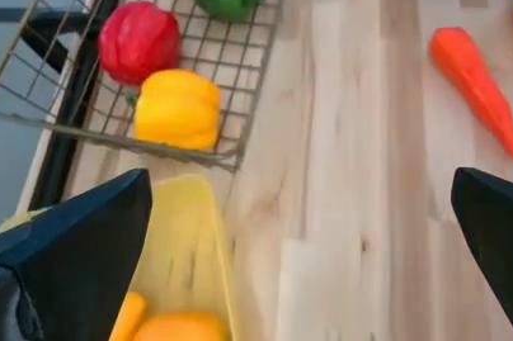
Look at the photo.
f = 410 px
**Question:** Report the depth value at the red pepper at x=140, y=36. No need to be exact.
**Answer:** 40cm

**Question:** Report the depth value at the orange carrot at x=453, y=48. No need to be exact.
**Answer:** 40cm

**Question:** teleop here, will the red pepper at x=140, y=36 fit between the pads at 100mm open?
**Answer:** yep

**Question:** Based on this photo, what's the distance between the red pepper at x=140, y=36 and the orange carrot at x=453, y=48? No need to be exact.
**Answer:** 31cm

